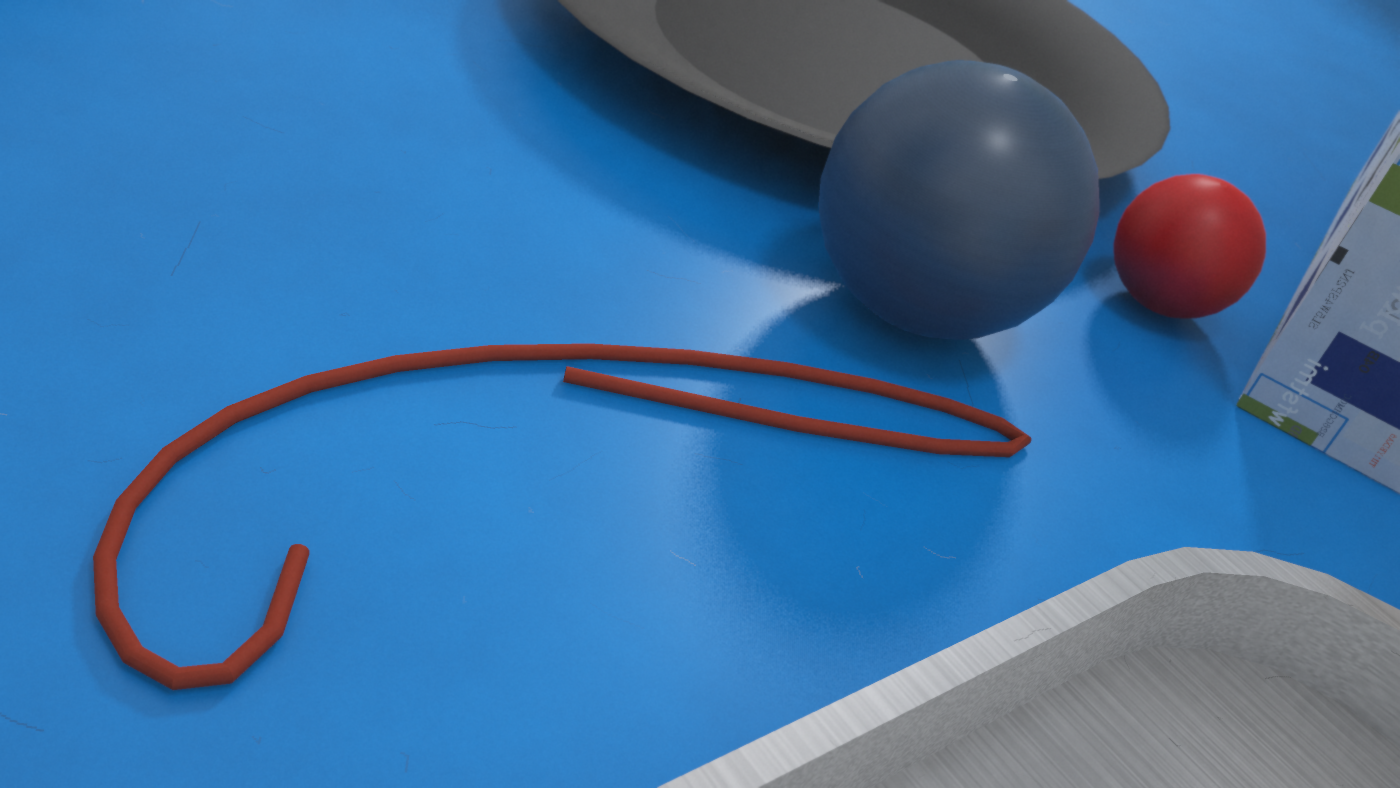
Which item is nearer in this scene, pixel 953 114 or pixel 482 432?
pixel 482 432

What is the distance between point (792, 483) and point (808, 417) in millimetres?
24

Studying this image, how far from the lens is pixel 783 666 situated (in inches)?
9.34

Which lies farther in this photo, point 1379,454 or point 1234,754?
point 1379,454

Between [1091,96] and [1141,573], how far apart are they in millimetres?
259

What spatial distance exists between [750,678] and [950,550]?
6.2 centimetres

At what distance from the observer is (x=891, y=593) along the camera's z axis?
259 mm

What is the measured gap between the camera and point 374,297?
0.952 ft

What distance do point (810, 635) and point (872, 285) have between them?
9.8 cm

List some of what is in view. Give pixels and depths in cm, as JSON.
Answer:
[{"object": "ball", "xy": [1189, 246], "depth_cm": 35.0}]

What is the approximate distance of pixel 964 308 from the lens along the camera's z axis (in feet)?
0.996

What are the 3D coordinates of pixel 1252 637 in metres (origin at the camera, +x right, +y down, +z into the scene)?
(0.109, 0.048, 0.262)

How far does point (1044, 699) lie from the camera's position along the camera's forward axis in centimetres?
24.3

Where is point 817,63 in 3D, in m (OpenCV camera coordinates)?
(0.039, -0.110, 0.444)

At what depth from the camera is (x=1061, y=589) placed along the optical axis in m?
0.273

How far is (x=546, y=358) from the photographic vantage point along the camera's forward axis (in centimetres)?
28.7

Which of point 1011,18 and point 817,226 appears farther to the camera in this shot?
point 1011,18

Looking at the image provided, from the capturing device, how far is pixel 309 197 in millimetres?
313
